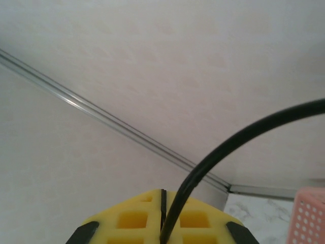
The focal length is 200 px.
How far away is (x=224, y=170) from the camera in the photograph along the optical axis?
2.110 ft

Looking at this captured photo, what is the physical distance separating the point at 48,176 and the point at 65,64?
1.125ft

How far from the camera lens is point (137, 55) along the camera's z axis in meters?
0.293

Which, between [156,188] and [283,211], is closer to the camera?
[283,211]

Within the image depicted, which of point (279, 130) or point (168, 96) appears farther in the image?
point (168, 96)

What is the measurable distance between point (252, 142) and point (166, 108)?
18.1cm

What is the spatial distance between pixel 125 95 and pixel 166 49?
21.2cm

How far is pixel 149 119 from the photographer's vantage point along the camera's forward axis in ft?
1.730

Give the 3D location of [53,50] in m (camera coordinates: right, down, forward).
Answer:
(-0.223, -0.149, 0.407)

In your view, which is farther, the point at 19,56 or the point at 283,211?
the point at 19,56

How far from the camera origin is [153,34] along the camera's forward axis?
242mm

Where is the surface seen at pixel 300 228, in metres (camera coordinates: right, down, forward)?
(0.266, 0.201, 0.382)

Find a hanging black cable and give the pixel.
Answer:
(234, 140)

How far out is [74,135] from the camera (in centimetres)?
64.3

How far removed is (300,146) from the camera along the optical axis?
1.065ft

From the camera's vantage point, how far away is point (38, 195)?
1.872ft

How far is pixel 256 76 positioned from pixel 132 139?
20.71 inches

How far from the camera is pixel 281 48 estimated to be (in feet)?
0.621
